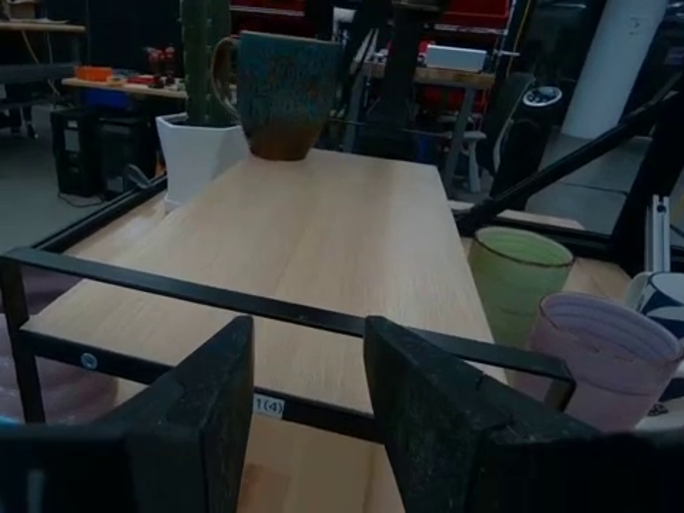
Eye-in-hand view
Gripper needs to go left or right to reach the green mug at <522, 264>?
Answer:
right
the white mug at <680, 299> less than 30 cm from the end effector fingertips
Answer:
nope
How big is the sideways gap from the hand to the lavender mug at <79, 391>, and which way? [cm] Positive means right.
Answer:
-10.8
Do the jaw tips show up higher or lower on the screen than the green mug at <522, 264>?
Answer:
lower
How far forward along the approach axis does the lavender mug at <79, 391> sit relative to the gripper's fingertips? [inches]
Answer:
3.8
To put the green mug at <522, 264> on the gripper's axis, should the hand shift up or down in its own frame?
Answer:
down
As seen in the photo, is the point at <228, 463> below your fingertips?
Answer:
yep
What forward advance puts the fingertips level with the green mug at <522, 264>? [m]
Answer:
0.285
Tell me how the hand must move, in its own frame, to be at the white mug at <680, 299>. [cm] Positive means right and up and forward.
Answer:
31.0, -9.7, 23.3
